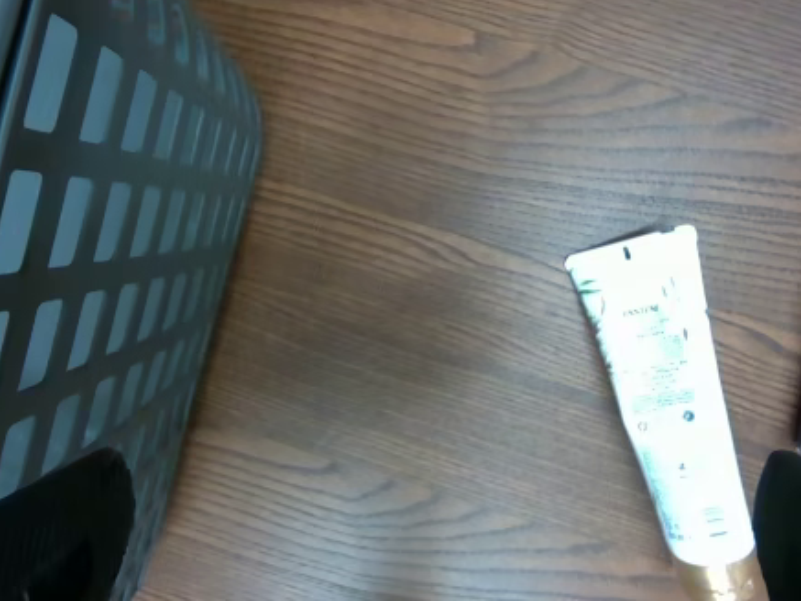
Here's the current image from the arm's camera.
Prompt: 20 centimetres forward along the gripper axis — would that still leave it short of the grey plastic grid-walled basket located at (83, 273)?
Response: no

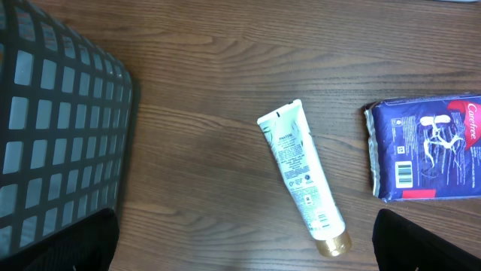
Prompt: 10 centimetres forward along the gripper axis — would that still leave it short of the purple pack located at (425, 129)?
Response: yes

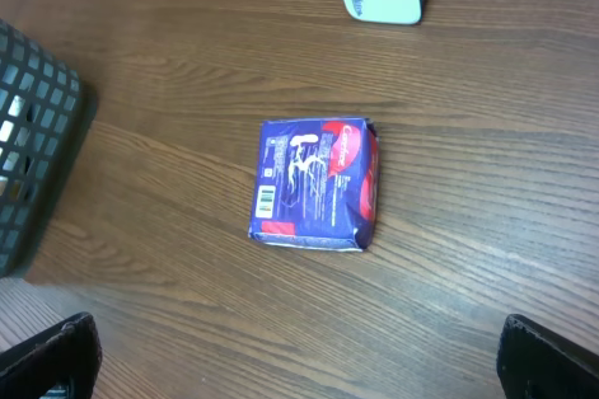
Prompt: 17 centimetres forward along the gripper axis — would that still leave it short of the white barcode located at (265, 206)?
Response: yes

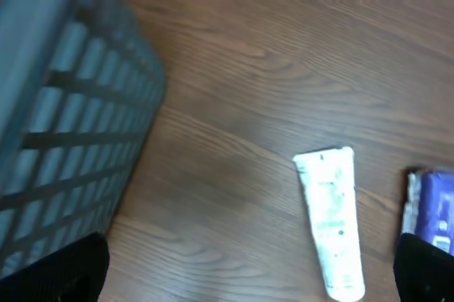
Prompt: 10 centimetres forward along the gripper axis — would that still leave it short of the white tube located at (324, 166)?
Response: yes

